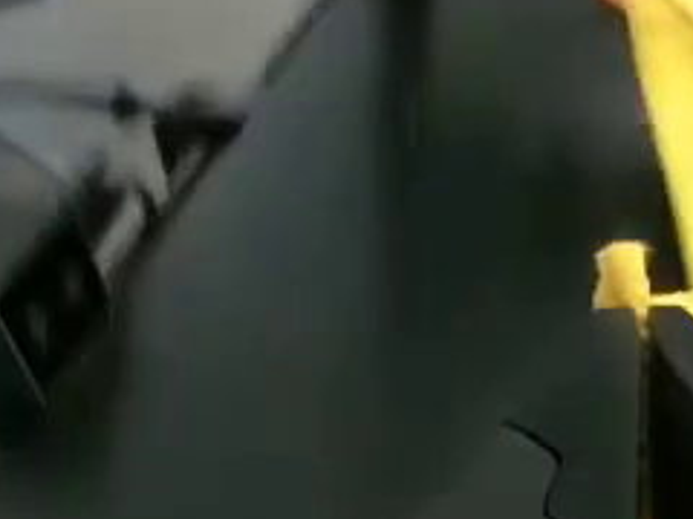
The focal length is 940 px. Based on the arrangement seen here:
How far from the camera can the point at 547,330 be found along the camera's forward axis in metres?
0.295

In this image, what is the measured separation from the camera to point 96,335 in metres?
0.308

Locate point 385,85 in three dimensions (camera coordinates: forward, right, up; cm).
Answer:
(42.7, 1.8, 7.9)

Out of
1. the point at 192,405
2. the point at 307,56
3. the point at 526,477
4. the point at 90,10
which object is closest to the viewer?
the point at 526,477

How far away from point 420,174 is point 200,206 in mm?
82

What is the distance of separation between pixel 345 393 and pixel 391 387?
0.044ft

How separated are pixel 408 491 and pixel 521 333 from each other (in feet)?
0.221

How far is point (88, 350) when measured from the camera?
304 millimetres

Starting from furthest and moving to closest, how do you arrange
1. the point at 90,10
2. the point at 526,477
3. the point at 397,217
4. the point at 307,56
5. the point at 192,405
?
the point at 90,10 → the point at 307,56 → the point at 397,217 → the point at 192,405 → the point at 526,477

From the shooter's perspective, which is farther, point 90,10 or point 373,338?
point 90,10

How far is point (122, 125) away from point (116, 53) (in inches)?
9.91

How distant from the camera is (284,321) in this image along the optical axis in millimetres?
312

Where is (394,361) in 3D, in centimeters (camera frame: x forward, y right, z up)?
(29.3, 1.6, -3.1)

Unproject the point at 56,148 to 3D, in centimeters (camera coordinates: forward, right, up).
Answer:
(193.6, -54.1, 21.8)

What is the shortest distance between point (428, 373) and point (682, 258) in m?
0.101

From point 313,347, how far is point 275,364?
0.012 m

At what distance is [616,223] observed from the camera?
332 millimetres

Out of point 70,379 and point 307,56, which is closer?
point 70,379

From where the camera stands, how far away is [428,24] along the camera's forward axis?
472 millimetres

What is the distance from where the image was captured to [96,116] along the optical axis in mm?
2029

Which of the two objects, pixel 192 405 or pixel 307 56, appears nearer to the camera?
pixel 192 405

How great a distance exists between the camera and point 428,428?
27.1 centimetres

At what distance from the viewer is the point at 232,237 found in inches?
13.73
